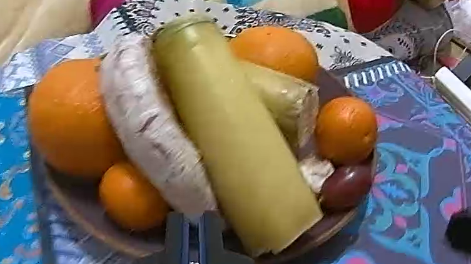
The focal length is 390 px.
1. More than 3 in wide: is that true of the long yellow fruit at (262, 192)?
No
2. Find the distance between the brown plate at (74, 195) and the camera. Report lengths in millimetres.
Approx. 180 mm
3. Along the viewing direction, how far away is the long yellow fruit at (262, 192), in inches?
Approx. 5.6 in
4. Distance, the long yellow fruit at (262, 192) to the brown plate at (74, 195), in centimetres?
Approx. 9.3 cm
